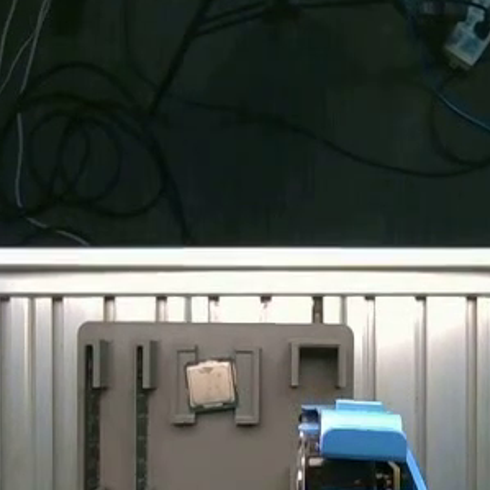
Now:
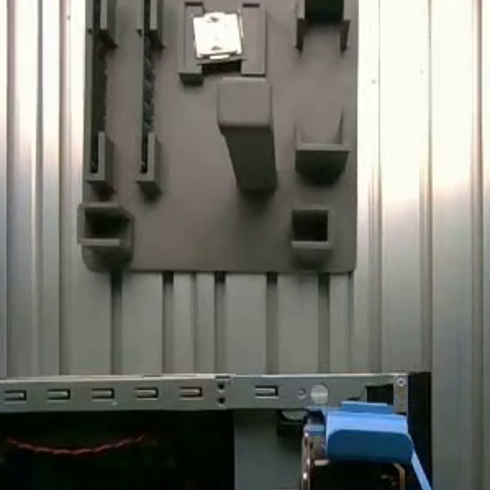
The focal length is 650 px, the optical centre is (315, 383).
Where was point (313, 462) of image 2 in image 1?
on the gripper
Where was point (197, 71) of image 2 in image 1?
[191, 418]
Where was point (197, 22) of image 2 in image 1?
[190, 371]
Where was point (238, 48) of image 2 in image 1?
[232, 396]
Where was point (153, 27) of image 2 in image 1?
[146, 384]
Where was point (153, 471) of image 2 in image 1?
out of view
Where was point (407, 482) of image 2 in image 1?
on the gripper
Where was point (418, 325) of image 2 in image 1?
out of view
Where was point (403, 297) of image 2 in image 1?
out of view
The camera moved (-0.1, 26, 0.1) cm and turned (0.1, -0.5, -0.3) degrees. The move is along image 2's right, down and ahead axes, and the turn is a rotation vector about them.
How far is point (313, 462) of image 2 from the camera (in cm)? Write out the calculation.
Same point in image 1: it moves with the camera, so can't triangulate
Depth by eye ≈ 12.8 cm
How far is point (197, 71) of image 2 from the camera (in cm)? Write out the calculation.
Same point in image 1: (191, 418)
Lens distortion: small
With the camera's turn undone = (191, 418) rotated by (-0.1, 0.5, 0.3) degrees = (197, 418)
Parallax in y = 418 - 71 = 347 px
Pixels from centre = 418 - 383 = 35 px
Depth = (focal length · move down - pixels from centre · move ahead) / parallax = (650 · 26 - 35 · 0.1) / 347 = (16900 - 3.5) / 347 = 16896.5 / 347 = 48.7 cm
